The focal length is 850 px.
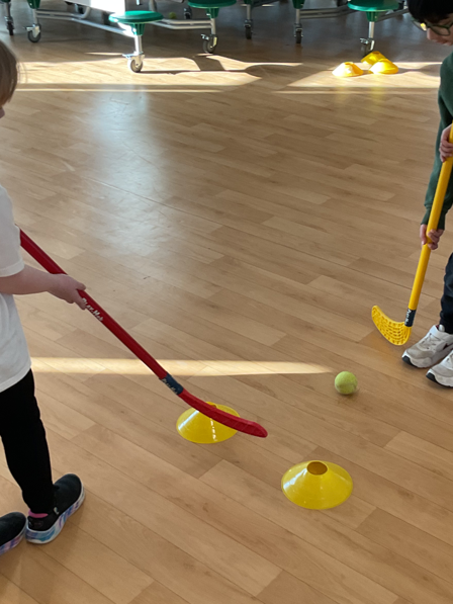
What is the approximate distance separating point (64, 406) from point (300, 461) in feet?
2.11

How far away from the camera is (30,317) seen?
8.54 ft

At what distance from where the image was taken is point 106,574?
1.72 meters

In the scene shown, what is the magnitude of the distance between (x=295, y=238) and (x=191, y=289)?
19.6 inches

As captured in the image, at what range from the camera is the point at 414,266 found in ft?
9.20

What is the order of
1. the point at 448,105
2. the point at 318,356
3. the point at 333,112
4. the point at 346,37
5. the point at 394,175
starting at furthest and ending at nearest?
the point at 346,37, the point at 333,112, the point at 394,175, the point at 318,356, the point at 448,105

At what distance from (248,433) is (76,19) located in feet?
13.2

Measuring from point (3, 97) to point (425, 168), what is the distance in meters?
2.52

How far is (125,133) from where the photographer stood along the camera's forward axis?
4016 millimetres

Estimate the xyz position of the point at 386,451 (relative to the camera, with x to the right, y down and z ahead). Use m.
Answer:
(0.38, 0.36, 2.00)

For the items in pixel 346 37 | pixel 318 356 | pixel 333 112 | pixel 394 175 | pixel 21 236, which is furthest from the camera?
pixel 346 37

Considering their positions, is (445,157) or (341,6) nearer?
(445,157)

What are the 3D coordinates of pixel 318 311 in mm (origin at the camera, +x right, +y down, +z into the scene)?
(277, 28, 2563)

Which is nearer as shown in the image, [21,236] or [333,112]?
[21,236]

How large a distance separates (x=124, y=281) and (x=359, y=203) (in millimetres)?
1009

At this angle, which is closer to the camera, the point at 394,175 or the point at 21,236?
the point at 21,236

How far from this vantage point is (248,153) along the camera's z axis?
3757mm

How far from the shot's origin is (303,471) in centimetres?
190

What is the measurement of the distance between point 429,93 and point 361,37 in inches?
43.4

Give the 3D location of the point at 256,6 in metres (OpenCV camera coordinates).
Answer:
(0.21, -2.06, 6.03)

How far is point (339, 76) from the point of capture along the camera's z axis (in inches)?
186

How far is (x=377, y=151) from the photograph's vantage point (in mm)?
3727

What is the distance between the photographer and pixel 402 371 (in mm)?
2279
